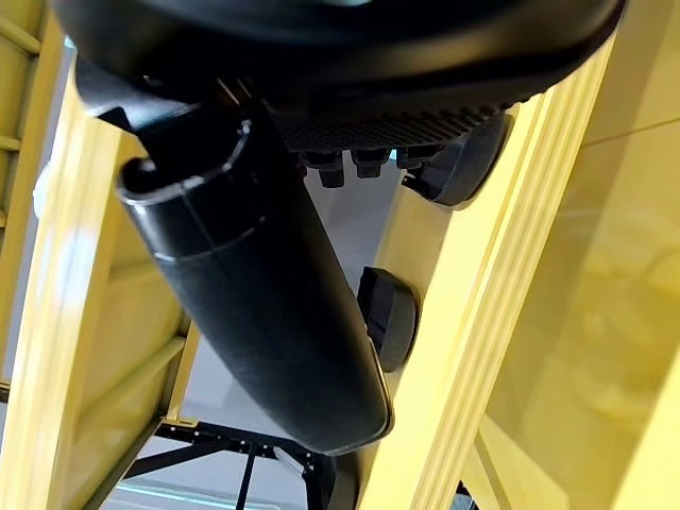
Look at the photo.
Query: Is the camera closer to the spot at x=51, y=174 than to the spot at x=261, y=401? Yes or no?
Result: no
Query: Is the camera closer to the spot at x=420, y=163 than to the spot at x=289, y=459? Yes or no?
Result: yes
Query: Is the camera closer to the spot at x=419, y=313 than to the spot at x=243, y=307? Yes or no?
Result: no
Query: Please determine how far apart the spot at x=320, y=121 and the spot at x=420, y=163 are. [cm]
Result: 7.1 cm
